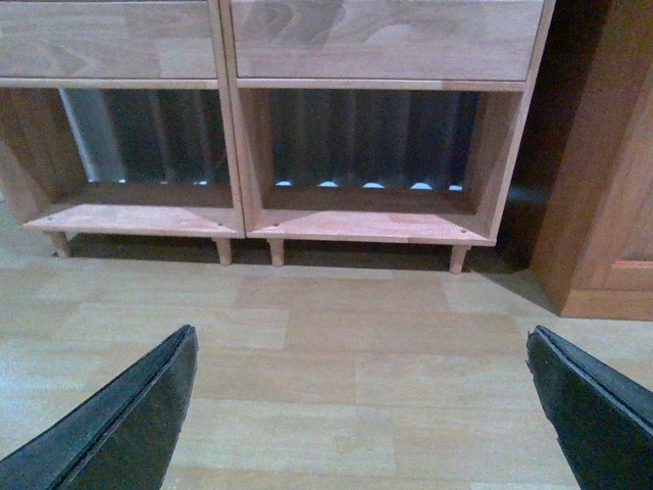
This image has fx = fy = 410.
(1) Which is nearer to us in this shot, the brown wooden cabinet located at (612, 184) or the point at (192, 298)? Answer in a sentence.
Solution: Between the brown wooden cabinet located at (612, 184) and the point at (192, 298), the one more in the foreground is the brown wooden cabinet located at (612, 184).
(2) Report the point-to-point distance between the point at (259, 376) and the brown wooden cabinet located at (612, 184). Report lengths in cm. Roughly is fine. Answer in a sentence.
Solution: The Euclidean distance from the point at (259, 376) to the brown wooden cabinet located at (612, 184) measures 75 cm.
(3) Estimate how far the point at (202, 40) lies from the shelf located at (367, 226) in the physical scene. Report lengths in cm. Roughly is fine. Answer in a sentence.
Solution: distance from the shelf located at (367, 226) to the point at (202, 40) is roughly 57 cm
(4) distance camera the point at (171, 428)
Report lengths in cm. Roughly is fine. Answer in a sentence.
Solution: Measured from the camera, the point at (171, 428) is 9 cm away.
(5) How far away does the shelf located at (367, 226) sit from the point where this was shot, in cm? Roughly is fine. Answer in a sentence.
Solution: The depth of the shelf located at (367, 226) is 107 cm.
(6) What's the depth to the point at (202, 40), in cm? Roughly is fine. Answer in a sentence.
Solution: From the look of it, the point at (202, 40) is 78 cm from the camera.
